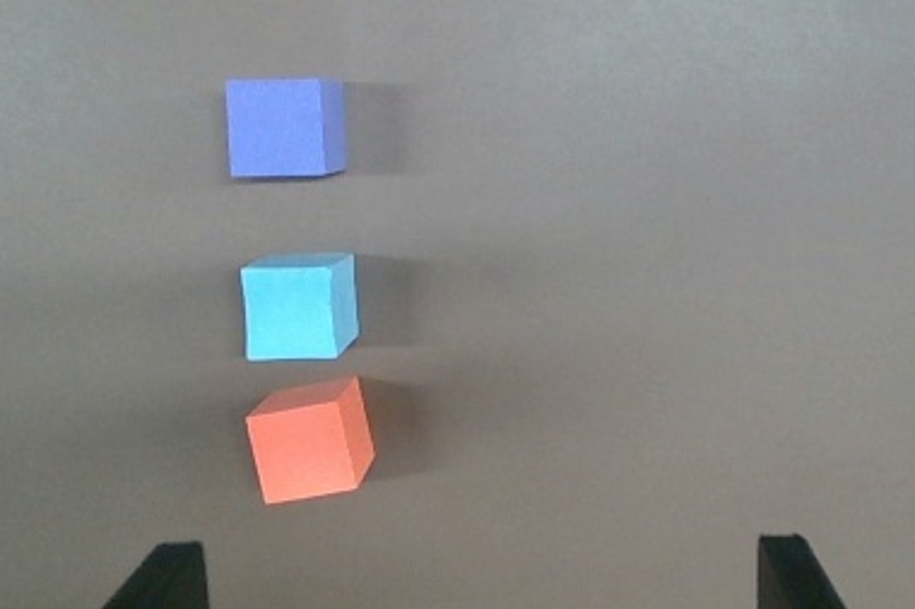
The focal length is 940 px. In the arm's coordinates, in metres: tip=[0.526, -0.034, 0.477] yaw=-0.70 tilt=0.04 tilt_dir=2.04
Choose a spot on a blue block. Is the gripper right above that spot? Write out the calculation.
Blue block: pixel (302, 297)
Spot straight below the gripper: (550, 232)
Gap right in the image: about -0.155 m
Gap up in the image: about -0.032 m
Image right, in the arm's axes = (cos(yaw), sin(yaw)) = (cos(-0.70), sin(-0.70)) = (0.765, -0.644)
Image up, in the arm's axes = (-sin(yaw), cos(yaw)) = (0.644, 0.765)
Move = gap right * image right + gap up * image up = -0.155 * (0.765, -0.644) + (-0.032) * (0.644, 0.765) = (-0.139, 0.075) m
New position = tip + move = (0.526, -0.034) + (-0.139, 0.075) = (0.387, 0.041) m
Length of the move = sqrt((-0.139)^2 + 0.075^2) = 0.158 m
Lined up (within 0.02 m)? 0.158 >= 0.02, so no
